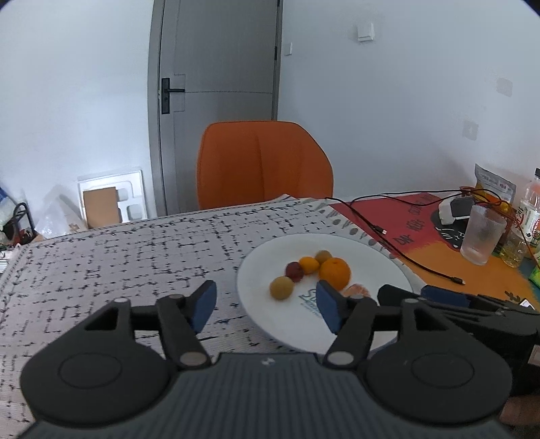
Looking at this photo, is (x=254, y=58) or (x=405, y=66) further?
(x=254, y=58)

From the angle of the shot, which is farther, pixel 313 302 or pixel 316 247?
pixel 316 247

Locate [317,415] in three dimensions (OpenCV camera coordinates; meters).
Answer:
(0.010, 0.039, 0.040)

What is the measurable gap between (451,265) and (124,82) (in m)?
1.734

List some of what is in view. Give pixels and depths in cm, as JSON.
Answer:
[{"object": "orange chair", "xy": [263, 161], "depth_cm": 81.3}, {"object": "yellowish-green fruit", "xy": [281, 287], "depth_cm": 27.8}, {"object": "orange mat", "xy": [449, 260], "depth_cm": 38.2}, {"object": "black-and-white patterned cloth", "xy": [135, 257], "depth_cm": 34.2}, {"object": "smaller orange fruit", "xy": [309, 264], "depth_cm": 31.8}, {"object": "white plate", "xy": [381, 267], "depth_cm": 30.6}]

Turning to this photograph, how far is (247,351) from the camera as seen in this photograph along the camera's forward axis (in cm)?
22.2

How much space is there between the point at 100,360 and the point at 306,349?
174 millimetres

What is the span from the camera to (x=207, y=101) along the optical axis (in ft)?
4.738

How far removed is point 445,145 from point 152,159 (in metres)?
1.559

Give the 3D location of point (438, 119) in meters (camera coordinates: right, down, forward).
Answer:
(0.584, -0.364, 0.657)

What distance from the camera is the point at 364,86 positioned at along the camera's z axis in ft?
3.031

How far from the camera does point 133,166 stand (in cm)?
142.8

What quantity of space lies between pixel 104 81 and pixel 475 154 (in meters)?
1.854

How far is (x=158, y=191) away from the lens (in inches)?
61.51

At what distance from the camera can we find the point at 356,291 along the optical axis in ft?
0.905

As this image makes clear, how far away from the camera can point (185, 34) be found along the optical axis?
3.837ft

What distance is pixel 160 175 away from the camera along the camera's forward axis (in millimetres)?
1521
